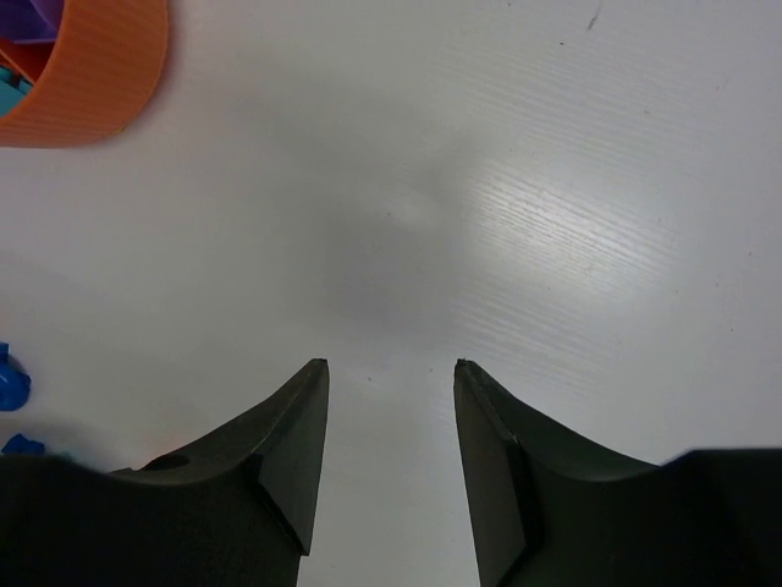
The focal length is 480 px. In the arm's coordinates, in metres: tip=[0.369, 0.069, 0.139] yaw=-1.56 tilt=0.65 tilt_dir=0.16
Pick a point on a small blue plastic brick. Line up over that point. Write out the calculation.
Small blue plastic brick: at (15, 384)
Where the gripper would land: (421, 282)
Error right in the image ≈ -0.285 m
Error up in the image ≈ -0.076 m
Image right, in the arm's axes = (cos(yaw), sin(yaw)) = (cos(-1.56), sin(-1.56)) = (0.011, -1.000)
Image up, in the arm's axes = (-sin(yaw), cos(yaw)) = (1.000, 0.011)
Move = error right × image right + error up × image up = -0.285 × (0.011, -1.000) + (-0.076) × (1.000, 0.011) = (-0.079, 0.284) m
Goal = tip + move = (0.369, 0.069) + (-0.079, 0.284) = (0.290, 0.353) m
Length of the move = √((-0.079)² + 0.284²) = 0.295 m
Lined up already (within 0.02 m)? 0.295 ≥ 0.02, so no
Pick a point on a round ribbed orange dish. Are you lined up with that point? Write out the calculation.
Round ribbed orange dish: at (99, 76)
Where the gripper would land: (421, 282)
Error right in the image ≈ -0.148 m
Error up in the image ≈ 0.109 m
Image right, in the arm's axes = (cos(yaw), sin(yaw)) = (cos(-1.56), sin(-1.56)) = (0.011, -1.000)
Image up, in the arm's axes = (-sin(yaw), cos(yaw)) = (1.000, 0.011)
Move = error right × image right + error up × image up = -0.148 × (0.011, -1.000) + 0.109 × (1.000, 0.011) = (0.107, 0.149) m
Goal = tip + move = (0.369, 0.069) + (0.107, 0.149) = (0.476, 0.218) m
Length of the move = √(0.107² + 0.149²) = 0.183 m
Lined up (within 0.02 m)? 0.183 ≥ 0.02, so no
